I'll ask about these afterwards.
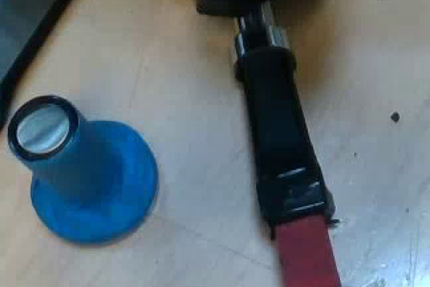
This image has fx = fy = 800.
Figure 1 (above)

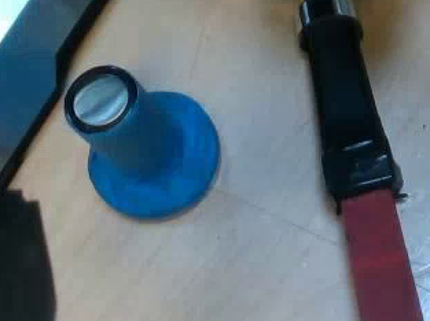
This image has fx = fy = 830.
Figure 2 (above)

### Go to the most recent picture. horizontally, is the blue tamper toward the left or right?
Left.

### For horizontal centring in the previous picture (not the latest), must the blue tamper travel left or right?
Right.

